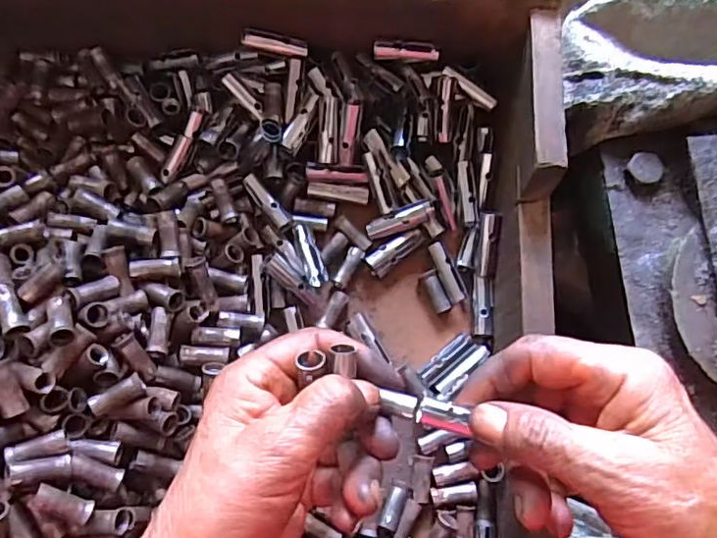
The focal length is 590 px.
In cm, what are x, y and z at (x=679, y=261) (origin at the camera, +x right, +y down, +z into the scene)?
(17.0, -0.4, 31.3)

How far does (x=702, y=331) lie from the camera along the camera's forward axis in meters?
0.305

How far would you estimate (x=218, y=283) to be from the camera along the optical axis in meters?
0.324

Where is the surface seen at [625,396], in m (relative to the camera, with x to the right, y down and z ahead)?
(0.101, 0.048, 0.223)

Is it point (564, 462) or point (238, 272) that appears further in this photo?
point (238, 272)

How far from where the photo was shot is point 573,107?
34.0 cm

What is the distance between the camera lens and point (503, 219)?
335mm

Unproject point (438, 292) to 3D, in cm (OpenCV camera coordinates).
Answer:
(4.7, 1.4, 34.5)

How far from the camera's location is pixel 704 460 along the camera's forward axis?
20.6cm

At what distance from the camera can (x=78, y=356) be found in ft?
0.893

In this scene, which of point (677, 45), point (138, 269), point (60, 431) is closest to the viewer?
point (60, 431)

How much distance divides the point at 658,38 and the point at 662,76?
0.027 m

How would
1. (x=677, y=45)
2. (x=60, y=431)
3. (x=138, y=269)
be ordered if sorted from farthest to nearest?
1. (x=677, y=45)
2. (x=138, y=269)
3. (x=60, y=431)

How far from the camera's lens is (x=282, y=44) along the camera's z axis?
1.098ft

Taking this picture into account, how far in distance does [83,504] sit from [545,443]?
19.9cm

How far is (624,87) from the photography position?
12.85 inches

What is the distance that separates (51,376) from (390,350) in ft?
0.572

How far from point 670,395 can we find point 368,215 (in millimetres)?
189

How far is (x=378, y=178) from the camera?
33.8 centimetres

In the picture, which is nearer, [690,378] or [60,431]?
[60,431]

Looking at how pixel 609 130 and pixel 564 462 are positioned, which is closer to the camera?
pixel 564 462

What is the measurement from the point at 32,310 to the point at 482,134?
10.12 inches

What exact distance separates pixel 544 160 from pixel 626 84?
0.084m
